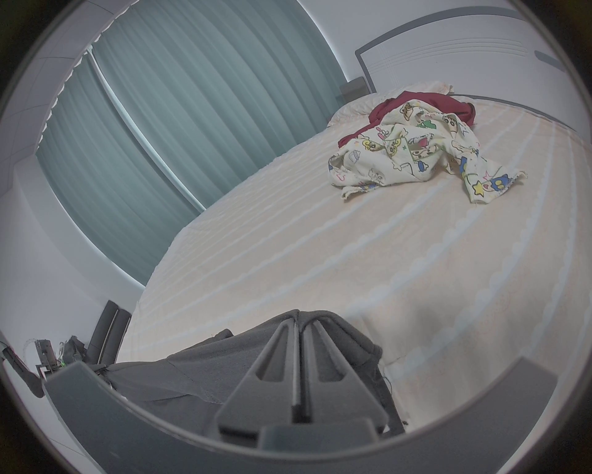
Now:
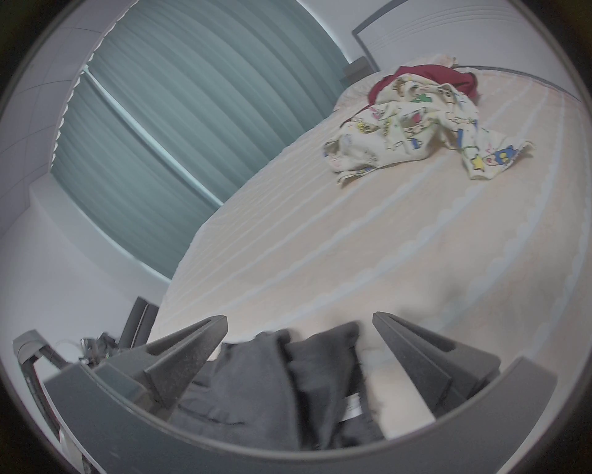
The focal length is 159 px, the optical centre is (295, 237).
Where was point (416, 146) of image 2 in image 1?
[422, 169]
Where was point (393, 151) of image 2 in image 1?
[399, 171]
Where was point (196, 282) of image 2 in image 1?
[176, 290]
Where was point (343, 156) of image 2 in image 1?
[347, 171]
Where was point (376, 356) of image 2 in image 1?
[396, 370]
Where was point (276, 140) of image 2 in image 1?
[267, 149]
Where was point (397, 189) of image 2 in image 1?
[403, 207]
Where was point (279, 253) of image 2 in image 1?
[278, 265]
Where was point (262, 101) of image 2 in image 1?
[258, 109]
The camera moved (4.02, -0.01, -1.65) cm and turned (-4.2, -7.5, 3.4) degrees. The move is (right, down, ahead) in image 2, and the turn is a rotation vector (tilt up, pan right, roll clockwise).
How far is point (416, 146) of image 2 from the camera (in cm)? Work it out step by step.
In image 1: (422, 169)
Lens distortion: too large to triangulate
Depth by eye ≈ 19.2 cm
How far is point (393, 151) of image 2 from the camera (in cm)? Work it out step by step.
In image 1: (399, 171)
Lens distortion: too large to triangulate
Depth by eye ≈ 22.3 cm
